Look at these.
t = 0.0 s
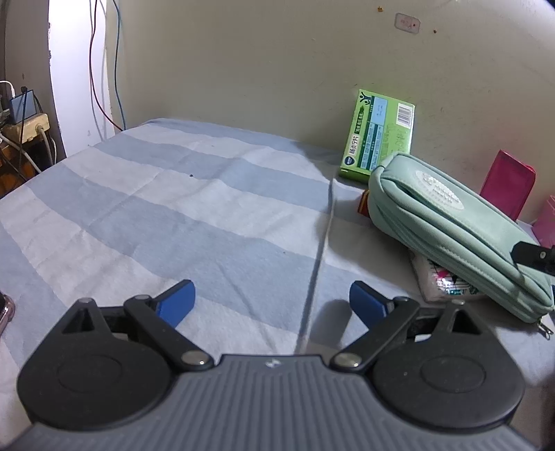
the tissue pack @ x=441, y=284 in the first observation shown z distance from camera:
14.7 cm
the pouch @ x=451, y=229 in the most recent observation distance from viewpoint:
14.6 cm
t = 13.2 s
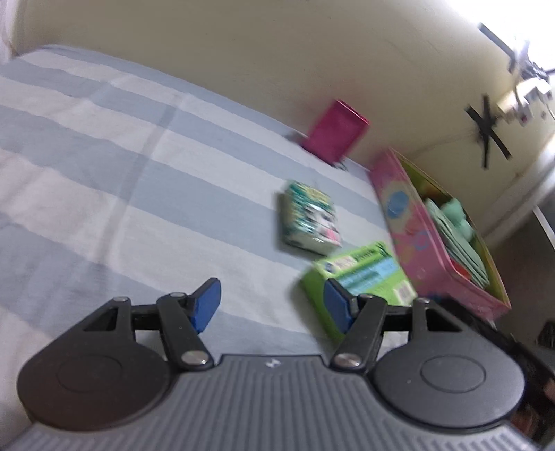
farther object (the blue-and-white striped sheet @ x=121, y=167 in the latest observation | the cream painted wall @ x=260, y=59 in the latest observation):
the cream painted wall
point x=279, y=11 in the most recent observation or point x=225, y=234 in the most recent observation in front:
point x=225, y=234 in the most recent observation
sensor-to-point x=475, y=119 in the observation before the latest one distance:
25.3 cm
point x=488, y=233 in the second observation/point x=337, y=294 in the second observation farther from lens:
point x=488, y=233 in the second observation
